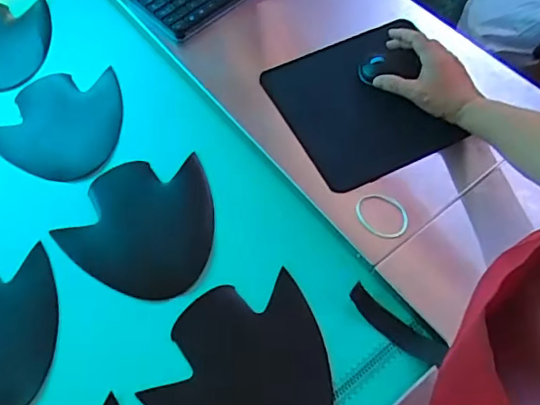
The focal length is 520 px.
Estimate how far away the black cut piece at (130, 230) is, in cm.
63.6
